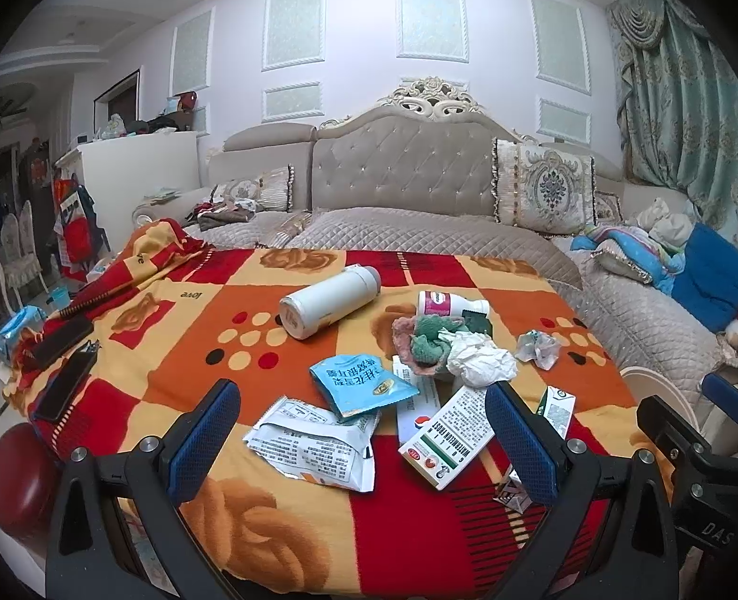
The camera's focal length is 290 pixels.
Q1. What is the distance between the camera and the spot at pixel x=413, y=229? Round it.
A1. 4 feet

Q2. Of the spot at pixel x=427, y=136 and the spot at pixel x=355, y=480, which is a longer way from the camera?
A2. The spot at pixel x=427, y=136

Q3. The spot at pixel x=571, y=470 and the spot at pixel x=345, y=225: how much farther off is the second one? Round it.
A3. 4 feet

Q4. Which is further off, the spot at pixel x=457, y=436 or the spot at pixel x=565, y=212?
A4. The spot at pixel x=565, y=212

